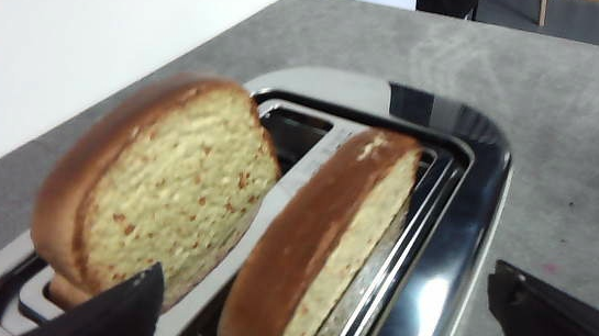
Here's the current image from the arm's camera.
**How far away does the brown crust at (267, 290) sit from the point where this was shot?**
12.7 centimetres

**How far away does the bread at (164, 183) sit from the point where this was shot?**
18.5 centimetres

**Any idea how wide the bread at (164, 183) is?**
6.5 centimetres

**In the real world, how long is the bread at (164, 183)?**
10.5 centimetres

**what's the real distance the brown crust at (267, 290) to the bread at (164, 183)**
7.9 centimetres

